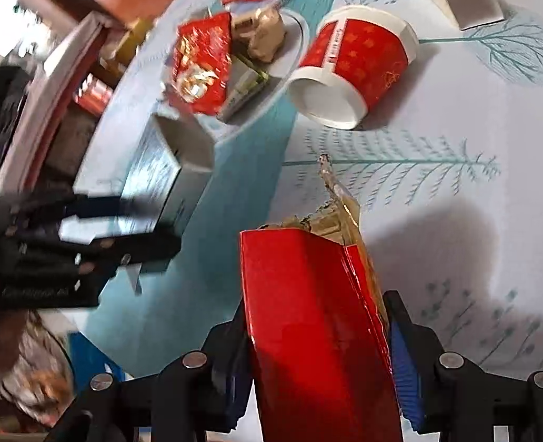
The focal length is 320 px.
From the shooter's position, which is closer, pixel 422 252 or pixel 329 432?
pixel 329 432

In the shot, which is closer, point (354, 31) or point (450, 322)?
point (450, 322)

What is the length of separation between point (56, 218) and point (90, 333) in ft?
0.551

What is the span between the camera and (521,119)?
14.0 centimetres

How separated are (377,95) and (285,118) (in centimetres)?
7.4

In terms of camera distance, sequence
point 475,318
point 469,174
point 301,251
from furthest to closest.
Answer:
point 469,174, point 475,318, point 301,251

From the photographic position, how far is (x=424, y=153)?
0.169 m

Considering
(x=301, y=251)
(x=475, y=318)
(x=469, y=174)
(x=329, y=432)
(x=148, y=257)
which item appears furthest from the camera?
(x=148, y=257)

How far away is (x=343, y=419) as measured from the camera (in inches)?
2.98

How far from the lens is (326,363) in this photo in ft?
0.277

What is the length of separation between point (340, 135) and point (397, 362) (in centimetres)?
15.8

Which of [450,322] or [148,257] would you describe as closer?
[450,322]

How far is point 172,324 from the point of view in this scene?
23.3 cm

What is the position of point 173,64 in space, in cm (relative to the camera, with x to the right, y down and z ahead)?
(-10.7, -16.1, 29.9)

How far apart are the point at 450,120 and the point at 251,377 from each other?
0.571ft

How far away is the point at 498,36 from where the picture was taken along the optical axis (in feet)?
0.531

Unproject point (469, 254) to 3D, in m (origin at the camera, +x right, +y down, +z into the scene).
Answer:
(0.098, 0.017, 0.139)

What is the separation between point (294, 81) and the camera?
7.54 inches

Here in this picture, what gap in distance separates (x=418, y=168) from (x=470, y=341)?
10.0cm

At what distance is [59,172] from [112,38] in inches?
32.45

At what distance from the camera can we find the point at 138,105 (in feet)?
1.312

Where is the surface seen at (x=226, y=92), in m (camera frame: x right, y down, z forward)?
(-0.042, -0.112, 0.270)

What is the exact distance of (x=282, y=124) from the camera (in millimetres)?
237
